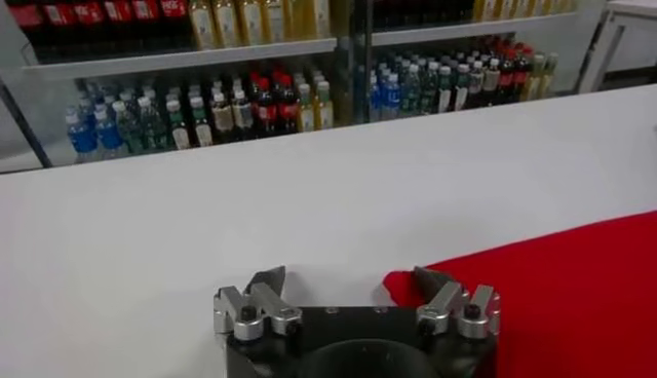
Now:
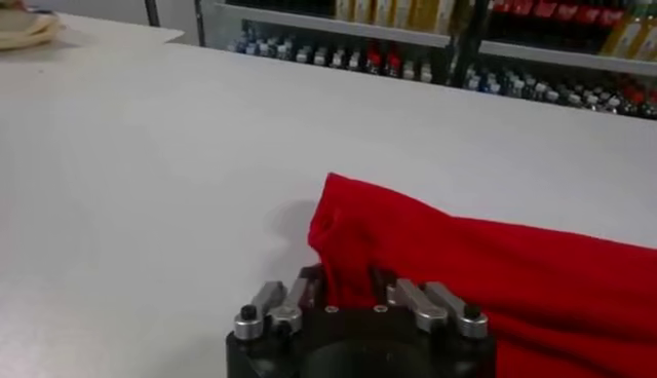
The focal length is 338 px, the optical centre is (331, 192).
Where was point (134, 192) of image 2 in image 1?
out of view
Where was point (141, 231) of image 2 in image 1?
out of view
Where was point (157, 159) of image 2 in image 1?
out of view
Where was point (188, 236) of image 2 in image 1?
out of view
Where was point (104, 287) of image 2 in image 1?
out of view
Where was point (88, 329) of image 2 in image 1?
out of view
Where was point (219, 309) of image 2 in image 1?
out of view
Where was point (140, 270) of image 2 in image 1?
out of view
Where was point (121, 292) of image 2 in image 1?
out of view
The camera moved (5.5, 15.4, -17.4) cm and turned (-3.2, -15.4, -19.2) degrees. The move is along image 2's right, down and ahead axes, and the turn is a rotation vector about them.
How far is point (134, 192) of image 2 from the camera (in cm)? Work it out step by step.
In image 1: out of view, so can't triangulate
Depth by eye ≈ 28.1 cm
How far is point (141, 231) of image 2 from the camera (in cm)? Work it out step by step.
In image 1: out of view, so can't triangulate
Depth by eye ≈ 25.0 cm
